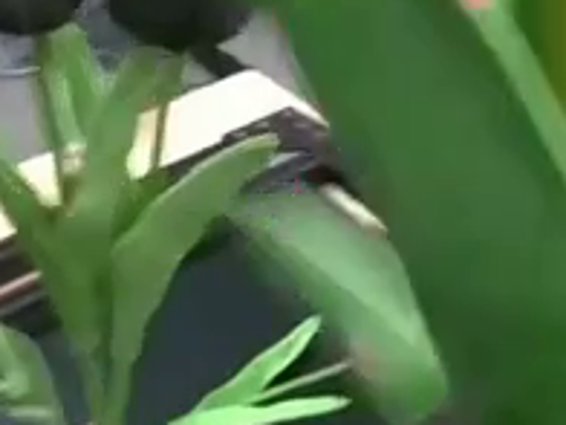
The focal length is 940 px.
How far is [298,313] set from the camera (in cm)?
53.9

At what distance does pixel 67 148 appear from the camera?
25.5 cm

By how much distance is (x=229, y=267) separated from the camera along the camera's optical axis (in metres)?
0.583

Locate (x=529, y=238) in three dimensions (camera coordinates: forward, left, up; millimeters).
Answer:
(72, -20, -2)

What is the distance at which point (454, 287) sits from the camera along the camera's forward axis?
0.077 m

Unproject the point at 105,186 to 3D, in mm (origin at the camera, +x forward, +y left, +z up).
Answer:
(252, 44, 6)

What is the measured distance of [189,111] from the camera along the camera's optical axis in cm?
71.4

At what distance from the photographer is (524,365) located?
0.076 m

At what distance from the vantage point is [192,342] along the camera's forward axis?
21.01 inches

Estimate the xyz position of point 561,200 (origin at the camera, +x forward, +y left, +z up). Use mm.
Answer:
(70, -21, 1)

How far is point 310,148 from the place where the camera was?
643 mm

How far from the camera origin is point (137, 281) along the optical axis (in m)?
0.266
